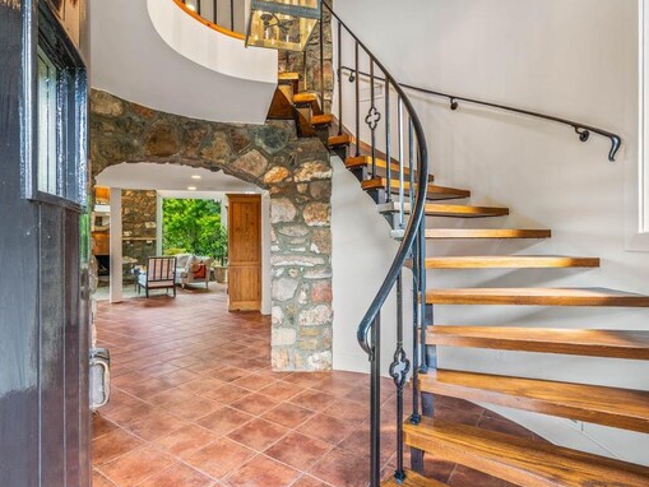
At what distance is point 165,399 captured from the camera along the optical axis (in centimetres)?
264

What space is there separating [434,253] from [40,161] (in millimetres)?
2646

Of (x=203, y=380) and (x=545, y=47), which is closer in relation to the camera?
(x=545, y=47)

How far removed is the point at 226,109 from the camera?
2777mm

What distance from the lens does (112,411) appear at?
7.99ft

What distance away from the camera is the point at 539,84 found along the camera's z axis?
2368 mm

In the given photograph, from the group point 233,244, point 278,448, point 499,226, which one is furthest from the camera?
point 233,244

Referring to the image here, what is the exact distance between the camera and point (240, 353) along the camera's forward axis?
12.3 feet

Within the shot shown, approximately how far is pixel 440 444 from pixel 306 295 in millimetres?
2005

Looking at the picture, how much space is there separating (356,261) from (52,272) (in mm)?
2559

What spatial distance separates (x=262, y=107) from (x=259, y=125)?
356 millimetres

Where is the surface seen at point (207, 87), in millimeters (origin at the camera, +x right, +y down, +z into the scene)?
(-795, -1050, 2412)

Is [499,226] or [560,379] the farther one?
[499,226]

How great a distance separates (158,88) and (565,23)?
2.54m

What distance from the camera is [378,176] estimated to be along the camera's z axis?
2.35m

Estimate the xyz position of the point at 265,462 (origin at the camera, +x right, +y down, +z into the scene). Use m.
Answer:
(-0.32, 1.16, 1.93)

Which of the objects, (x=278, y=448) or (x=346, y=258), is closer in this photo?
(x=278, y=448)

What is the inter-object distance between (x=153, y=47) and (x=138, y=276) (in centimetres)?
689

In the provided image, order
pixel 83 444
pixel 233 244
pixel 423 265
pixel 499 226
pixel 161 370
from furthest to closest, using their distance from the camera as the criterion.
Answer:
pixel 233 244 > pixel 161 370 > pixel 499 226 > pixel 423 265 > pixel 83 444

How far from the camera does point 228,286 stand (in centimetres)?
588

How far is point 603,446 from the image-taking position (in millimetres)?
1990

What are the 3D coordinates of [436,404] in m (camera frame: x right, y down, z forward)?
(0.79, 1.15, 2.66)

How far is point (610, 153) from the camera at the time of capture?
6.33 feet
